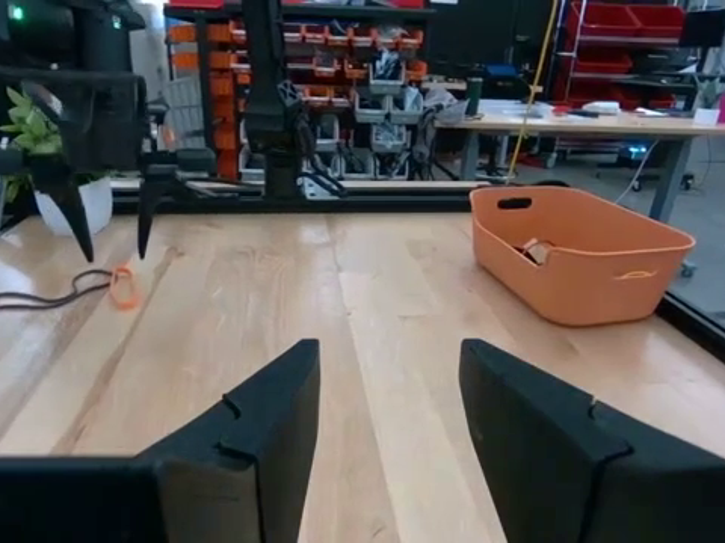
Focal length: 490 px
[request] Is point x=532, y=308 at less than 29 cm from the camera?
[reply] No.
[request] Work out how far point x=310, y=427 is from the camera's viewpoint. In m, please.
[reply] 0.090 m.
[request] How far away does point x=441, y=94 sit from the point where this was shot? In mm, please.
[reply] 2282 mm.
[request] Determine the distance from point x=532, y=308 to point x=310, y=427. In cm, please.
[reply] 41.7 cm.
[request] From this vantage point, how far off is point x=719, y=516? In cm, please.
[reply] 4.4 cm.
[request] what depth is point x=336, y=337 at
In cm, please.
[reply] 41.6 cm.
